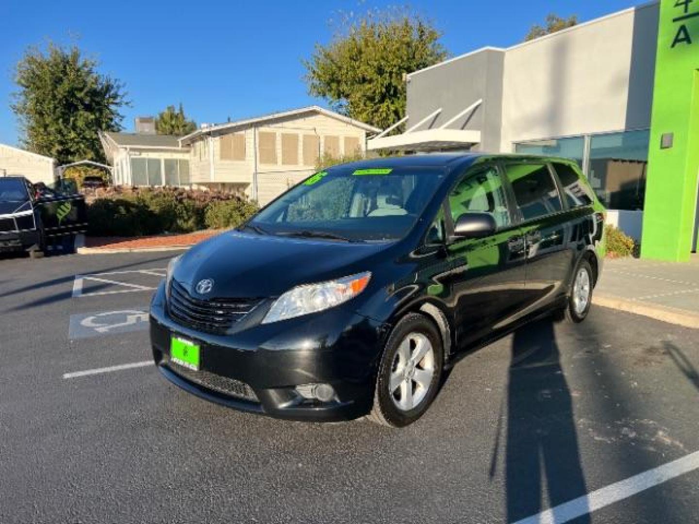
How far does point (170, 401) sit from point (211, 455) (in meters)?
0.90

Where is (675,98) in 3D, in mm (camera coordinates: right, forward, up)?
(5436, 9156, 2724)

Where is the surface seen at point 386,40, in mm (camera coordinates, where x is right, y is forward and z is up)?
(2215, 33188, 13423)

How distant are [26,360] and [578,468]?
4.54 m

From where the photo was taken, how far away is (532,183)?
5.02 m

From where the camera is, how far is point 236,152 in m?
27.9

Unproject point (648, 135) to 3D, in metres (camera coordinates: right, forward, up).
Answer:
(5.87, 10.79, 2.49)

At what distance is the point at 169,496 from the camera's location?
278 centimetres

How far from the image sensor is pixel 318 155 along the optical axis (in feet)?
96.6

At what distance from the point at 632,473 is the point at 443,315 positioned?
139cm

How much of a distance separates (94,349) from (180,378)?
2.14m

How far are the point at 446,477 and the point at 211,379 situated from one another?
1469 millimetres

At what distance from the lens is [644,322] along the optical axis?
239 inches

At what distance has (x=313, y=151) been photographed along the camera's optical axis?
2967 centimetres

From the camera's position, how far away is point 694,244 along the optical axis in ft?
34.5

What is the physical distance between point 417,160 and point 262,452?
261 centimetres

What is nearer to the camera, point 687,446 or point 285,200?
point 687,446

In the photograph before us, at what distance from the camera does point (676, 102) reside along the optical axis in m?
9.15

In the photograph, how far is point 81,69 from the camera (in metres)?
42.7

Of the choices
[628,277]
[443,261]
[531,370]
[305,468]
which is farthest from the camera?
[628,277]

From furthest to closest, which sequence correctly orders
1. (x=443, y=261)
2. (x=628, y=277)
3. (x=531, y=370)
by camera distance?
(x=628, y=277) → (x=531, y=370) → (x=443, y=261)

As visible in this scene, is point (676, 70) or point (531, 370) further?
point (676, 70)
